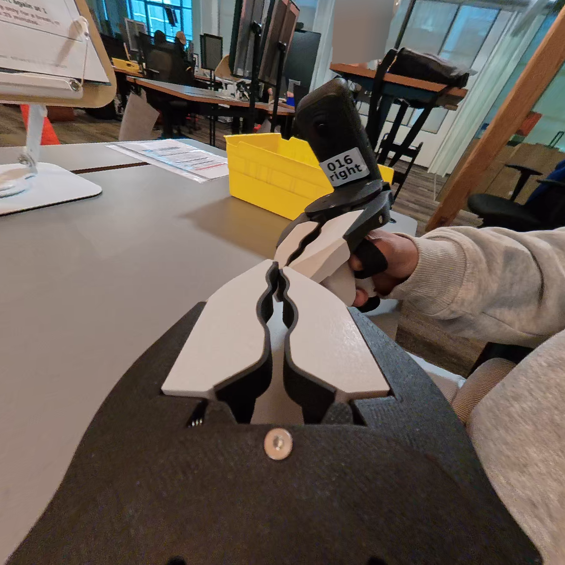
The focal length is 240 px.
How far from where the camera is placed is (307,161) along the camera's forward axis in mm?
553

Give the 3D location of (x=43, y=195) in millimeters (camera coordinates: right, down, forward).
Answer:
(-344, -126, 342)

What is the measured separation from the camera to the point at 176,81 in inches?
118.27

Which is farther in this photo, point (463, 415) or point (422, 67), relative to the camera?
point (422, 67)

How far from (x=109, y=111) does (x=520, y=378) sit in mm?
5284

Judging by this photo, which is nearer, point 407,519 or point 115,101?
point 407,519

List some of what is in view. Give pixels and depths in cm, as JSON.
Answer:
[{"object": "grey table", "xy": [122, 259], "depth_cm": 27.6}, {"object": "laminated sheet", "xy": [180, 159], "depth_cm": 60.4}, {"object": "yellow bin", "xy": [275, 180], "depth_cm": 41.0}, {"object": "grey sleeve", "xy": [489, 275], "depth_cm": 24.6}, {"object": "white stand", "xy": [33, 183], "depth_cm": 36.3}]

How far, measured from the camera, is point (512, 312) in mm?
254

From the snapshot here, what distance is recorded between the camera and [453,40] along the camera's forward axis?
4447mm

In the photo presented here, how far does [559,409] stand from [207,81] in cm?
434.9

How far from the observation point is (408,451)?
4.9 cm

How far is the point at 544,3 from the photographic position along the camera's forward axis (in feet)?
10.444

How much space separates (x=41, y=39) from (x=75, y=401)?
39.5 cm

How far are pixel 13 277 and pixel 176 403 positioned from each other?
0.936 ft

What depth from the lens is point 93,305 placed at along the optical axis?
22.0cm

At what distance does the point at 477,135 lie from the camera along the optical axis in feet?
12.218

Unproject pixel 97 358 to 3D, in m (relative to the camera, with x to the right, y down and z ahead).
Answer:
(-0.144, 0.059, 0.184)

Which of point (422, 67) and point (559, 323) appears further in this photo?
point (422, 67)
